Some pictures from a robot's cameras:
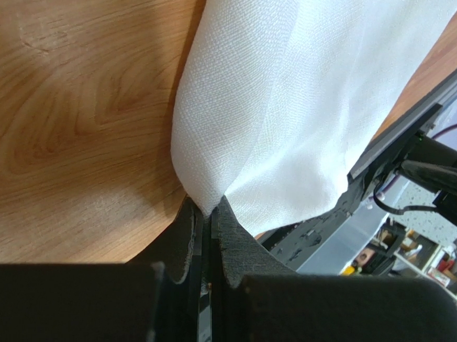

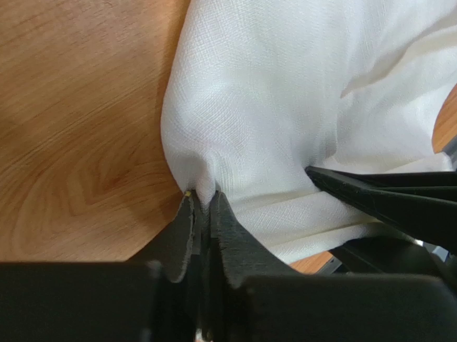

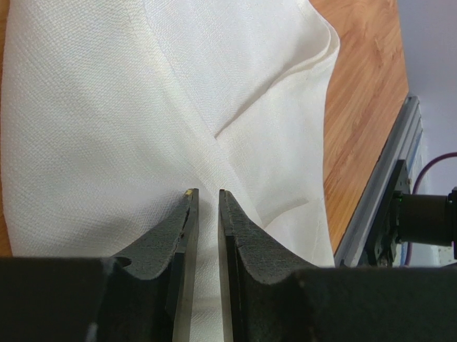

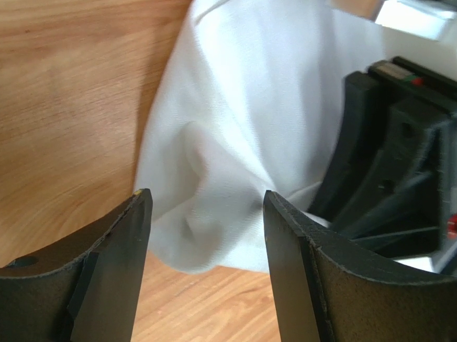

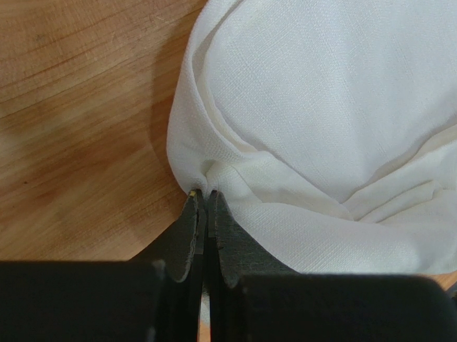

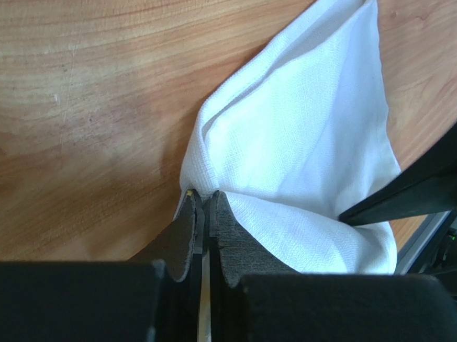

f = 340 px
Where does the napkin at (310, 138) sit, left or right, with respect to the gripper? right
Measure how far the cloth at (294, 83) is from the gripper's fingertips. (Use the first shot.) approx. 65mm
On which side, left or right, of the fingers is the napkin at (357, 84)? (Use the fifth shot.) right
